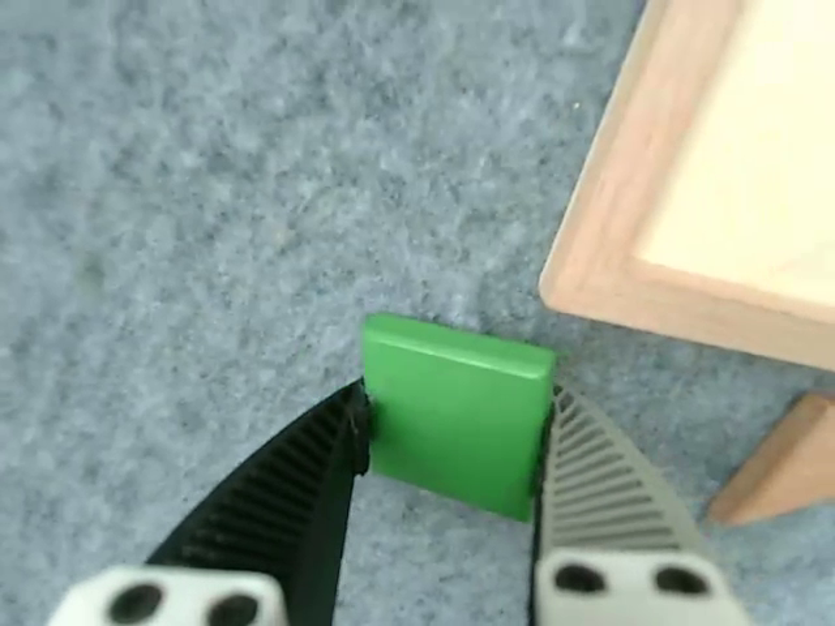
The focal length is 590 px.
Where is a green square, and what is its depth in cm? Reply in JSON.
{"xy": [459, 398], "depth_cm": 10.8}
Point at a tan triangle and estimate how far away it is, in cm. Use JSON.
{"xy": [787, 476], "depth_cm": 12.3}
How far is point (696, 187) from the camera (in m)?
0.10
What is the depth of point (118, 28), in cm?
8.8
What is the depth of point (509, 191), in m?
0.10
